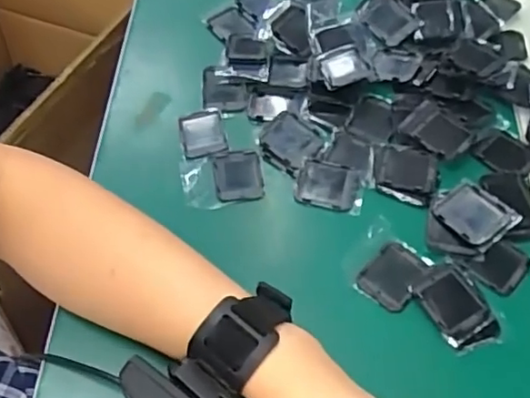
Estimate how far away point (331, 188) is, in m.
0.398
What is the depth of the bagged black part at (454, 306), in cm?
35.0
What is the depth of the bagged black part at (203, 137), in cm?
42.9
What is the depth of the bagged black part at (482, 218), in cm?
37.5
